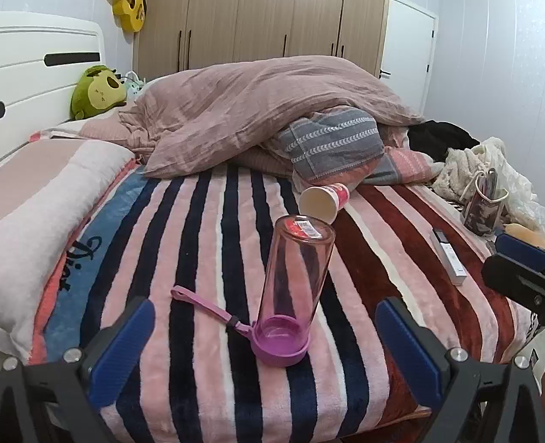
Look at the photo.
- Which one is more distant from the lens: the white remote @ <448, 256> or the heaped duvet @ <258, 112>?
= heaped duvet
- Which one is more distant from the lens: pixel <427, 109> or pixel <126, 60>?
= pixel <427, 109>
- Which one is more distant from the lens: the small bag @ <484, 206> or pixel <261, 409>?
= small bag @ <484, 206>
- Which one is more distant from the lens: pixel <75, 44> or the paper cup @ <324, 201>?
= pixel <75, 44>
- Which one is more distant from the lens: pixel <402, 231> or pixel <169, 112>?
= pixel <169, 112>
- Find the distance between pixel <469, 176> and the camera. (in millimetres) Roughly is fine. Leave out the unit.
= 668
